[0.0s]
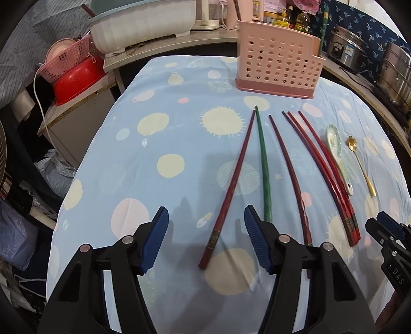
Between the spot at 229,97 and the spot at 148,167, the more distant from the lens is the spot at 229,97.
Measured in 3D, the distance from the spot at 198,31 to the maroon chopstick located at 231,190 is 0.735 metres.
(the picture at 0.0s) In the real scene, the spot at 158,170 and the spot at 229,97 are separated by 0.186 metres, point to point.
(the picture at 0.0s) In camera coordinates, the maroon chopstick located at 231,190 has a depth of 0.169 metres.
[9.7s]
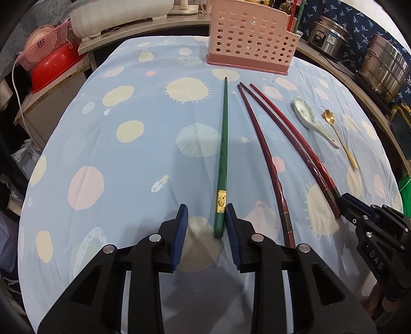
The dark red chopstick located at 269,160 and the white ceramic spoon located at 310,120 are 0.120 metres apart.
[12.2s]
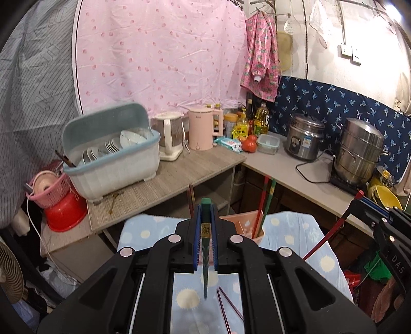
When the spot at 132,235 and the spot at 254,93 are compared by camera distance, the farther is the spot at 254,93.
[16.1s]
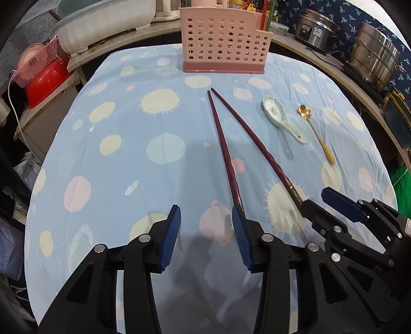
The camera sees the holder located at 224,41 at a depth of 0.231 metres.
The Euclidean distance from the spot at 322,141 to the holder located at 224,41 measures 0.253 metres.
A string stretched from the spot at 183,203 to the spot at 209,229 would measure 0.037 metres.
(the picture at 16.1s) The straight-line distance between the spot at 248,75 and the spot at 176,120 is 0.201 metres.
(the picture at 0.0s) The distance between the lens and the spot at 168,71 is 0.326 metres.
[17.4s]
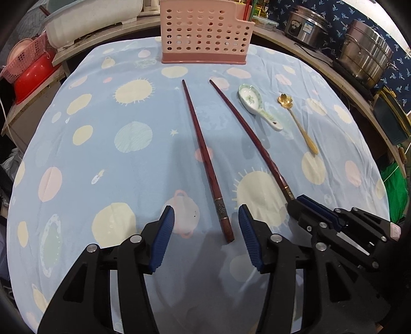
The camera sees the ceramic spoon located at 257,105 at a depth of 0.209 metres.
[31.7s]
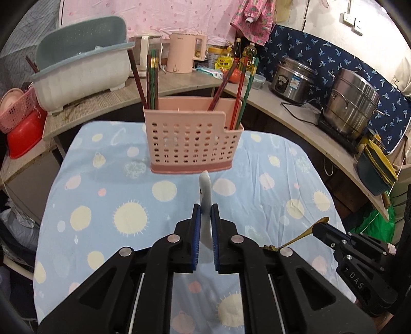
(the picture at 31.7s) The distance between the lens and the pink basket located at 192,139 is 0.281 metres.
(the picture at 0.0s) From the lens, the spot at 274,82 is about 0.263 metres away.
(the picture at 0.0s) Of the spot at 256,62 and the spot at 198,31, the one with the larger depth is the spot at 198,31.
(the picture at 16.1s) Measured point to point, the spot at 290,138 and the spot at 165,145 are 0.174 metres apart.
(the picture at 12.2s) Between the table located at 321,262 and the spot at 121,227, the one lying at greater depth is the spot at 121,227.
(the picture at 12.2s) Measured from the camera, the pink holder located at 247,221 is 0.407 metres away.
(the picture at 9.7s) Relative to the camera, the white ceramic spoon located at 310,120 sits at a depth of 0.195 metres.
